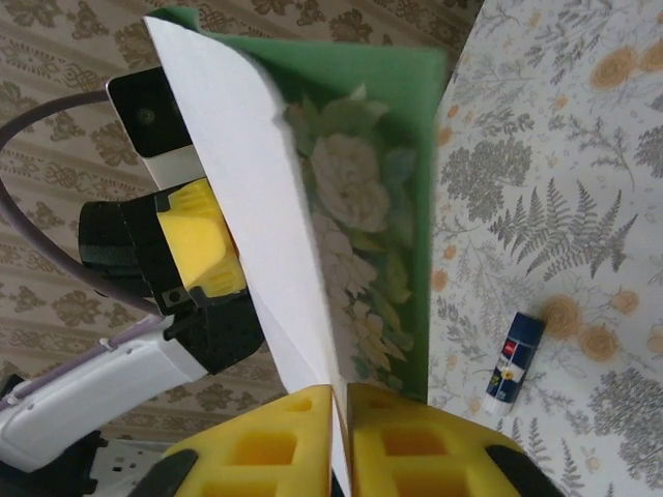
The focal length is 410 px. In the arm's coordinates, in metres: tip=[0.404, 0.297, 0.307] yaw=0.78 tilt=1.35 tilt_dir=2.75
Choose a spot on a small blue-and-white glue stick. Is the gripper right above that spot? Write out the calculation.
Small blue-and-white glue stick: pixel (523, 339)
Spot straight below the gripper: right of the image
Error right in the image ≈ -0.129 m
Error up in the image ≈ 0.132 m
Image right, in the arm's axes = (cos(yaw), sin(yaw)) = (cos(0.78), sin(0.78)) = (0.711, 0.703)
Image up, in the arm's axes = (-sin(yaw), cos(yaw)) = (-0.703, 0.711)
Move = error right × image right + error up × image up = -0.129 × (0.711, 0.703) + 0.132 × (-0.703, 0.711) = (-0.185, 0.003) m
Goal = tip + move = (0.404, 0.297) + (-0.185, 0.003) = (0.219, 0.300) m
Distance to move = √((-0.185)² + 0.003²) = 0.185 m
Lined up (within 0.02 m)? 0.185 ≥ 0.02, so no
